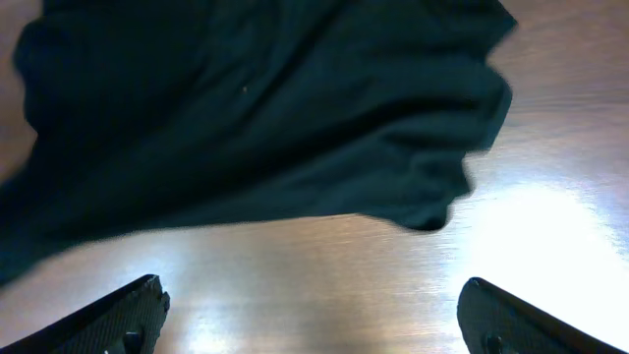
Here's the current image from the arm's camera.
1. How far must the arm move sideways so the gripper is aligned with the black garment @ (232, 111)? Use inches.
3.8 inches left
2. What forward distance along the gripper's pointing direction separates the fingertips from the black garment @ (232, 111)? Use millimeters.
about 301 millimeters
